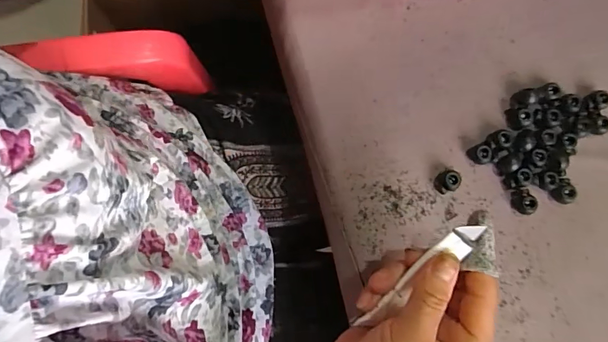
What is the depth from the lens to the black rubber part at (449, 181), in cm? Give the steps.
Edges: (433, 181), (461, 181)
Real size across the line of sight: about 2.1 cm
Size in the image = 461 - 433 = 28 px
Focal length: about 430 px
Distance = focal length * real size / size in the image = 430 * 2.1 / 28 = 32.2 cm
